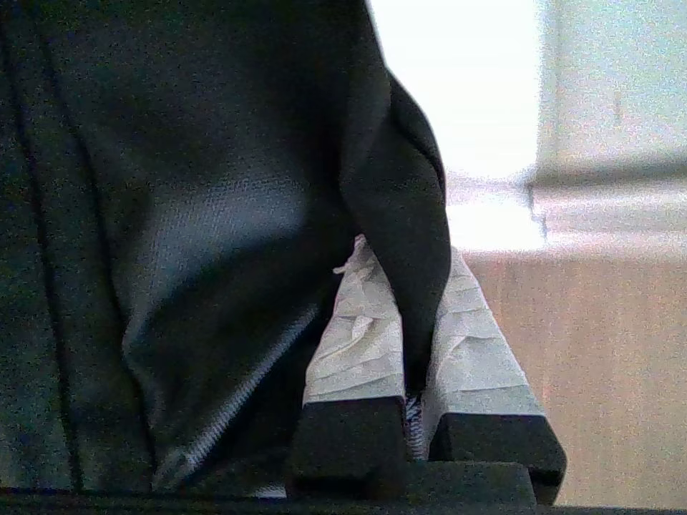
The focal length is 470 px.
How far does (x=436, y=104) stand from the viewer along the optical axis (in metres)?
0.55

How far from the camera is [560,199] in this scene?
1.927ft

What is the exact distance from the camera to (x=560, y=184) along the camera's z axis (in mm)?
591

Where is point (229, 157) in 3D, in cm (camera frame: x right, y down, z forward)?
(-3.7, -3.2, 15.2)

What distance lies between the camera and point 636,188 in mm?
506

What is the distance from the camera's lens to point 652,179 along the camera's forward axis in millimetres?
493

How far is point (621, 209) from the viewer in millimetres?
517

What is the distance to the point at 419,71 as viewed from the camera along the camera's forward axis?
53.9cm

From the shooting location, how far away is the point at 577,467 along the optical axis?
2.687ft

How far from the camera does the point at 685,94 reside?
0.47 meters
